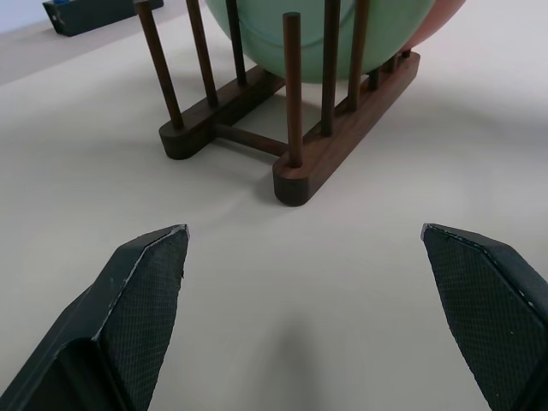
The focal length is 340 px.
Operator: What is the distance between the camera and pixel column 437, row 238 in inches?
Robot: 3.7 inches.
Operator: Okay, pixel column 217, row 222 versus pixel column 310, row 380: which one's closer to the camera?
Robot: Pixel column 310, row 380.
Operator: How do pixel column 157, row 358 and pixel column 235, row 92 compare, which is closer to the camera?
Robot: Pixel column 157, row 358.
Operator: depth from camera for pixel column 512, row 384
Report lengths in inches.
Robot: 2.6 inches.
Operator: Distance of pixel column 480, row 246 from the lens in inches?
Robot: 3.0 inches.
